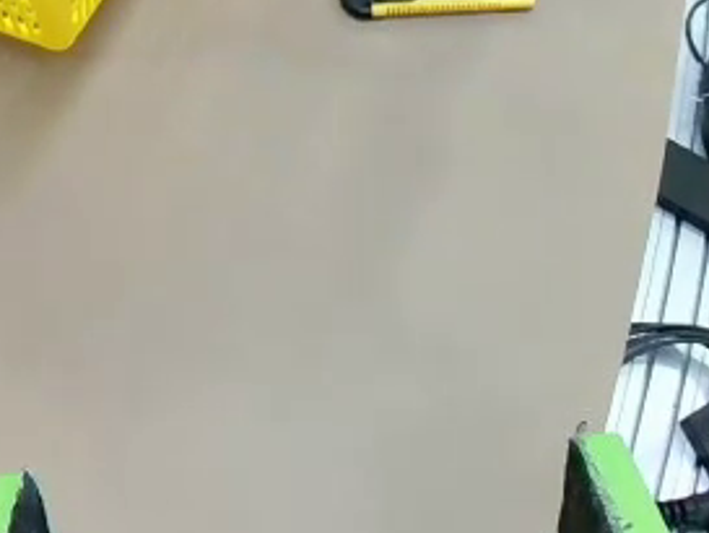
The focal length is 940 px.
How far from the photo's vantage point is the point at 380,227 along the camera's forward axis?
57.6 centimetres

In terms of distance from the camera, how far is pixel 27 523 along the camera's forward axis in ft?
0.413

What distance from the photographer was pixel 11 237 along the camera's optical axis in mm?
542

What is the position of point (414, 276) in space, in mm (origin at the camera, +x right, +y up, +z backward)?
(36, -7, -566)

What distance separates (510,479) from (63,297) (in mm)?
278

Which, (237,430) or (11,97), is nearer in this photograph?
(237,430)

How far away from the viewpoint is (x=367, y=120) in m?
0.607

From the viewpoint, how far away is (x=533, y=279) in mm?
576

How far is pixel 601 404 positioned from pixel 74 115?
1.234 ft

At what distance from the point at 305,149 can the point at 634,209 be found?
0.728 feet

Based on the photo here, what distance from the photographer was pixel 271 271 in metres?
0.555

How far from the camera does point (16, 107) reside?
22.79 inches

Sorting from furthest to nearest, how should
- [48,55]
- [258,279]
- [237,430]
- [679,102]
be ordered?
[679,102], [48,55], [258,279], [237,430]

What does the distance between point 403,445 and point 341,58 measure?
0.868ft

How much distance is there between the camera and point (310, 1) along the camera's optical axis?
0.644 metres

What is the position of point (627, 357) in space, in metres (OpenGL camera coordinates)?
(0.210, -0.072, -0.704)

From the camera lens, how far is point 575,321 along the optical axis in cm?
56.7

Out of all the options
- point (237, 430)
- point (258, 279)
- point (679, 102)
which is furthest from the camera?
point (679, 102)

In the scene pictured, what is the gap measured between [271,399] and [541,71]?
30.1cm

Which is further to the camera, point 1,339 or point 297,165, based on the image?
point 297,165

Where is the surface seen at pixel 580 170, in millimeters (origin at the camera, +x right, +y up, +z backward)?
(151, 62, -614)

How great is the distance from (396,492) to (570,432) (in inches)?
4.32

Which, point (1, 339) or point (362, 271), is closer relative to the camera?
point (1, 339)
